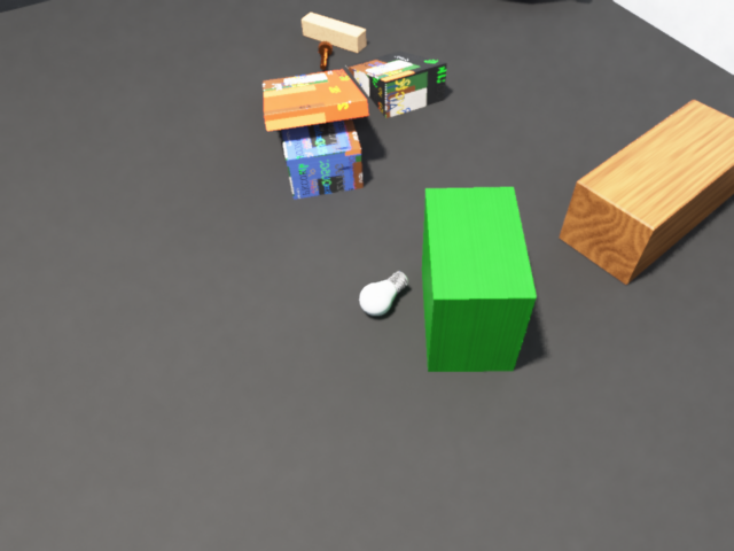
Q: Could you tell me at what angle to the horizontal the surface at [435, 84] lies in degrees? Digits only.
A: 90
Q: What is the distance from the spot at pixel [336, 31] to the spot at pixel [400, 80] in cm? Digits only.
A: 13.2
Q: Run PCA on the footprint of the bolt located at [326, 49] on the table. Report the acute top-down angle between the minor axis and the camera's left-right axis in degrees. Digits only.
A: 4
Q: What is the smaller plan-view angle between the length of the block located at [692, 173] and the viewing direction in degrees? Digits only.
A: 54
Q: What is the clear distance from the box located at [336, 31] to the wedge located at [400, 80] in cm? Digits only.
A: 1.5
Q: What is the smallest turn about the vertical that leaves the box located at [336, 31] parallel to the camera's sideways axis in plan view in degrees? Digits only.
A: 33
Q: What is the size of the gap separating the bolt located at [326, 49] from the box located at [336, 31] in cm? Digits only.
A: 1.3
